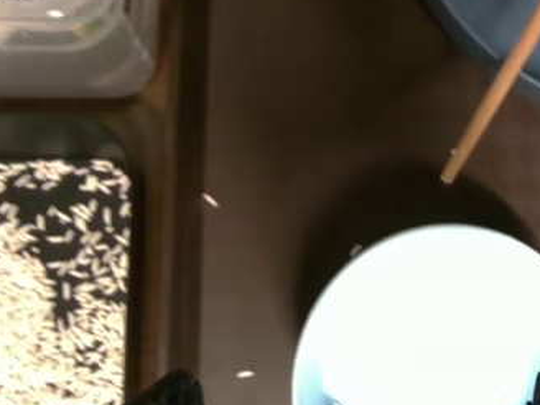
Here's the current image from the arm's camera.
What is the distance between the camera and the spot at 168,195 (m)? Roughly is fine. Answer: The camera is 0.25 m from the spot at 168,195.
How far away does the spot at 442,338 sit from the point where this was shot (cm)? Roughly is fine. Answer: Somewhere near 23 cm.
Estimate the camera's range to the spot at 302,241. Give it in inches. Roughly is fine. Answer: It's roughly 10 in from the lens.
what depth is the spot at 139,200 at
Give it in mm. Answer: It's roughly 247 mm from the lens.
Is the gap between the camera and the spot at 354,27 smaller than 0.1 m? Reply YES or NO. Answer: NO
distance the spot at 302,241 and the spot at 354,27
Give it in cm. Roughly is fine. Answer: 11 cm or so.
